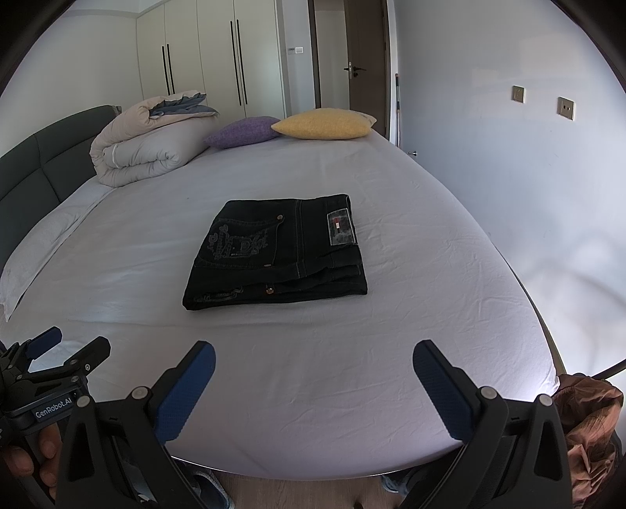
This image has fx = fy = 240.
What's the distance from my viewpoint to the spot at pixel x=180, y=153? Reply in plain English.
It's 91.4 centimetres away.
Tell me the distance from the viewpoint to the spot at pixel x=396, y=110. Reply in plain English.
Roughly 250.7 centimetres.
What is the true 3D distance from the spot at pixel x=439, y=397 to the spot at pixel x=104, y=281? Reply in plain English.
About 57.2 centimetres.
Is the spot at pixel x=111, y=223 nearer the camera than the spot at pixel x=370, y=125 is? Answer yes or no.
yes
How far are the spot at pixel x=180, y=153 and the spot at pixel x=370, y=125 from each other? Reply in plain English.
My estimate is 88.0 centimetres.
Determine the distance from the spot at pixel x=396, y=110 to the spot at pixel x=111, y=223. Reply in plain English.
About 324.4 centimetres.
